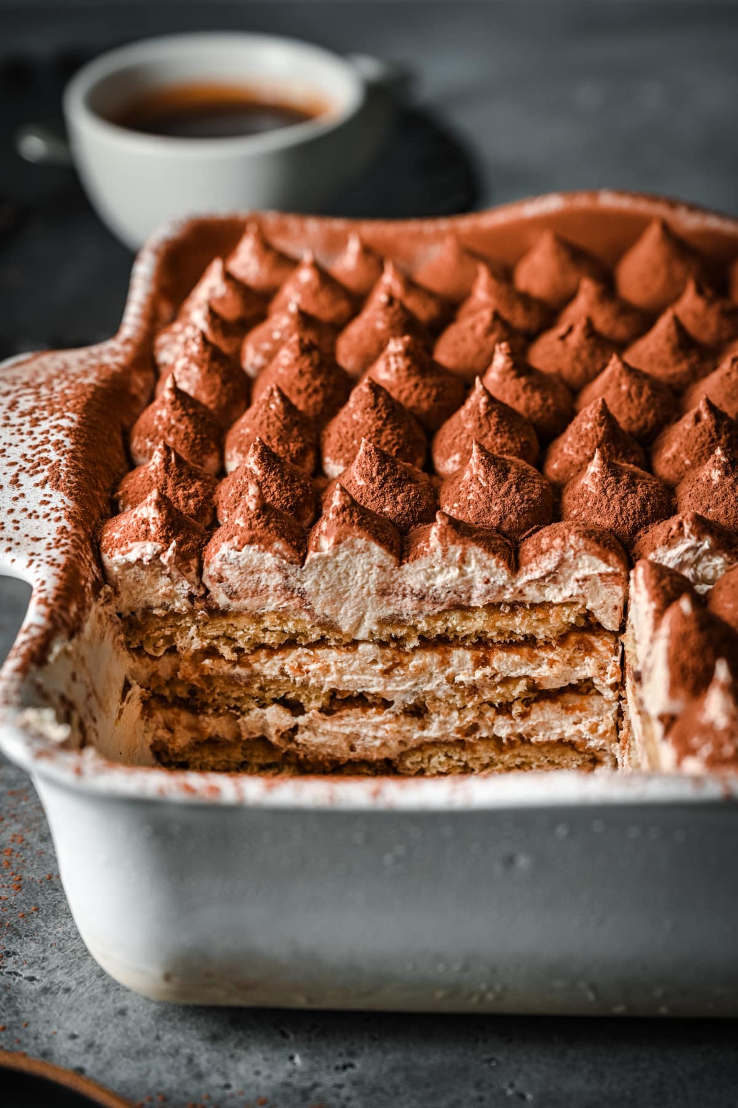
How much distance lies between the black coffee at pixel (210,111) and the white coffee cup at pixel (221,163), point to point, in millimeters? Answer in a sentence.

The actual distance between the black coffee at pixel (210,111) and the white coffee cup at pixel (221,163) is close to 55 mm.

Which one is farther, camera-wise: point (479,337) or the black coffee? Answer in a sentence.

As for point (479,337) and the black coffee, the farther away is the black coffee.

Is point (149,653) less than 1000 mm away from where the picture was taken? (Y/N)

Y

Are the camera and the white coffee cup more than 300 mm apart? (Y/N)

Y

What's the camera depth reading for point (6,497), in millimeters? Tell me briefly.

The distance between the lens and point (6,497) is 438 mm.

